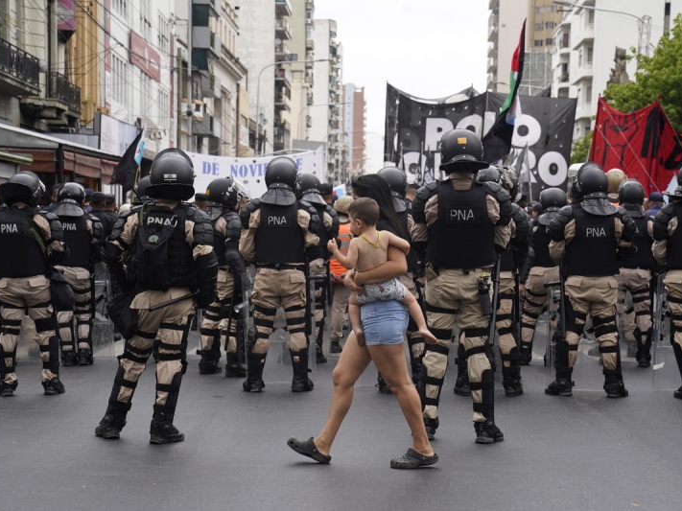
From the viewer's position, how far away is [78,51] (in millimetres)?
36383

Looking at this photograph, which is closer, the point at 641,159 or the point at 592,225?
the point at 592,225

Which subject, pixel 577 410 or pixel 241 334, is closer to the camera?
pixel 577 410

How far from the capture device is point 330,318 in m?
13.4

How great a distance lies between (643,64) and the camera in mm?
40526

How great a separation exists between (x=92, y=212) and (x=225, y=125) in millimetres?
60964

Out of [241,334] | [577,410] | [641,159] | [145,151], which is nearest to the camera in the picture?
[577,410]

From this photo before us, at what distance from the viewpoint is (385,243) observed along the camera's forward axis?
6.82 meters

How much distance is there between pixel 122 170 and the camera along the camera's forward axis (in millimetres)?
17632

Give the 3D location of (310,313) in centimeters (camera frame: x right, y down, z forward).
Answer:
(-28, 54, 1029)

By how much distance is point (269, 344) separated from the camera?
1025cm

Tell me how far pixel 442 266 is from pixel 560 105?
10559mm

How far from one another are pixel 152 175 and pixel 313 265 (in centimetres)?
570

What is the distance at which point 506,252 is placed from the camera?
1020 cm

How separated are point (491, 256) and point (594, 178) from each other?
209 centimetres

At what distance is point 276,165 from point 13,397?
3.06 m

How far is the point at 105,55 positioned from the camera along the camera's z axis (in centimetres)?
3932

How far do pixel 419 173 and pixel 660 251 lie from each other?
32.2ft

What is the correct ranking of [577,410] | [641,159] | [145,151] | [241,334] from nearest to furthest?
[577,410], [241,334], [641,159], [145,151]

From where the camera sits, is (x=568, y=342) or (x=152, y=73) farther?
(x=152, y=73)

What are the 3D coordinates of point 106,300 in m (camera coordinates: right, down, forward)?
(-2.72, 0.52, 13.00)

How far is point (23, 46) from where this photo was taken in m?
30.5

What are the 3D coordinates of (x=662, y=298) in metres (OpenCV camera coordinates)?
(3.04, 0.41, 10.49)
